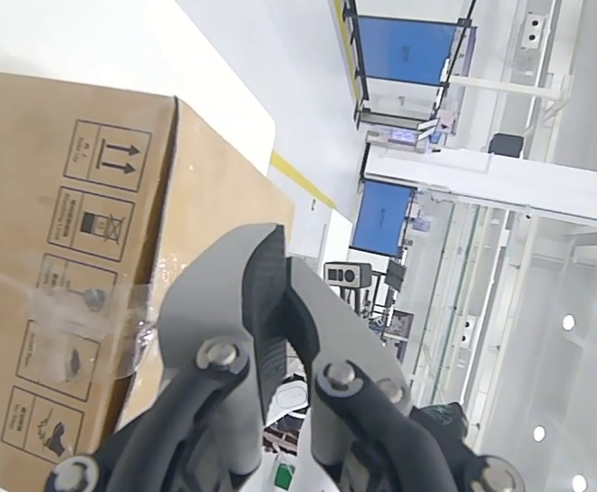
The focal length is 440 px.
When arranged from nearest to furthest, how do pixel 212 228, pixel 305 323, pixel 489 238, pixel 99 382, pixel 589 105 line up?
pixel 305 323, pixel 99 382, pixel 212 228, pixel 589 105, pixel 489 238

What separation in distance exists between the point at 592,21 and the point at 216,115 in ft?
21.914

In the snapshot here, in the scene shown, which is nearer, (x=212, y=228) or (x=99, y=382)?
(x=99, y=382)

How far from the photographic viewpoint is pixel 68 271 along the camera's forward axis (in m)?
0.219

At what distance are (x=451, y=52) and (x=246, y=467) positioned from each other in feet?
15.766

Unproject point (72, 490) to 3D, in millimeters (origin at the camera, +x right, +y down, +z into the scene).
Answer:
(-37, 40, 67)

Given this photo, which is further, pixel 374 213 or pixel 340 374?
pixel 374 213

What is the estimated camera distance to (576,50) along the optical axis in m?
5.530

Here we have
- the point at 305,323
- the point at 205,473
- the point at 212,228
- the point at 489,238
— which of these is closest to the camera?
the point at 205,473

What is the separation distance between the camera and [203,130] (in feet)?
0.834

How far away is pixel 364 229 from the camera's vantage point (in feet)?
23.499

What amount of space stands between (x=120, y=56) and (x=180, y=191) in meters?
0.261

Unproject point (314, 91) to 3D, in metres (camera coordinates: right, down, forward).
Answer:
(0.140, -1.332, 3.770)

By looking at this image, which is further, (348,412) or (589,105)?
(589,105)

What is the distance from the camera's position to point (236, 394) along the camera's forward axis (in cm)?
8.4

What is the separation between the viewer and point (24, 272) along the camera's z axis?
22.5 cm

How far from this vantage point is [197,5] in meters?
1.750

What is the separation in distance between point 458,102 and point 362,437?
6.713 metres

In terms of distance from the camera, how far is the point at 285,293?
0.112 meters

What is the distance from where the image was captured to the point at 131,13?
41.1 cm

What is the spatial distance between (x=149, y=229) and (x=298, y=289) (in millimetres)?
134

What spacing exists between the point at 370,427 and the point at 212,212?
0.706ft

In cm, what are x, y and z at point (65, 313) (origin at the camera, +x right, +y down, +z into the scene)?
(-12.1, 3.5, 21.7)
